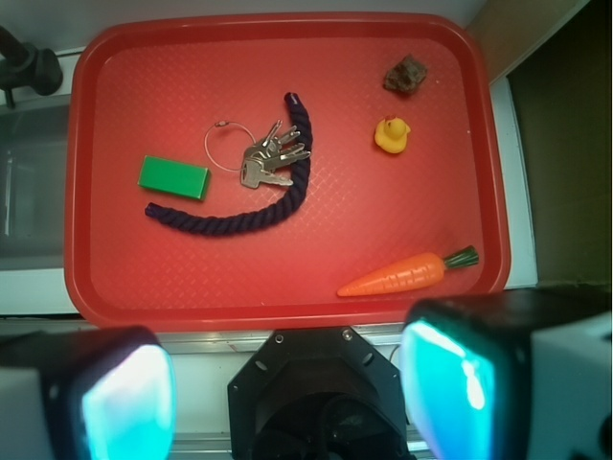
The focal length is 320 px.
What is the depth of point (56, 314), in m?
0.29
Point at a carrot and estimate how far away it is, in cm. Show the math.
Location: (397, 277)
Edges: (338, 294), (478, 254)
Apparent span = √((478 − 338)² + (294 − 254)²) = 146 px
Actual span ≈ 12.8 cm
Distance from the camera = focal length × actual span / apparent span = 320 × 12.8 / 146 = 28.1 cm
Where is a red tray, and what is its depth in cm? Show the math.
Location: (277, 297)
Edges: (67, 179), (499, 161)
Apparent span = √((499 − 67)² + (179 − 161)²) = 432 px
Actual span ≈ 40.7 cm
Distance from the camera = focal length × actual span / apparent span = 320 × 40.7 / 432 = 30.1 cm
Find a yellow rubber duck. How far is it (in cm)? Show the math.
Location: (392, 136)
Edges: (387, 151), (396, 118)
Apparent span = √((396 − 387)² + (151 − 118)²) = 34 px
Actual span ≈ 3.1 cm
Distance from the camera = focal length × actual span / apparent span = 320 × 3.1 / 34 = 29.2 cm
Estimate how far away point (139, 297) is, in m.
0.29
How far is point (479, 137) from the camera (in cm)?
30.3
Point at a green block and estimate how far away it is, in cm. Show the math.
Location: (174, 178)
Edges: (140, 170), (207, 185)
Apparent span = √((207 − 140)² + (185 − 170)²) = 69 px
Actual span ≈ 6.4 cm
Distance from the camera = focal length × actual span / apparent span = 320 × 6.4 / 69 = 29.7 cm
